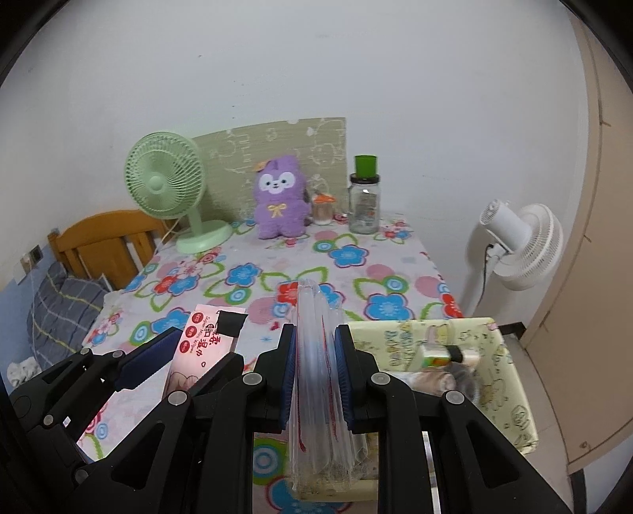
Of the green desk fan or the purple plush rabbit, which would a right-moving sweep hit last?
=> The purple plush rabbit.
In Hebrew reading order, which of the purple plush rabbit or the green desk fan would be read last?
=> The green desk fan.
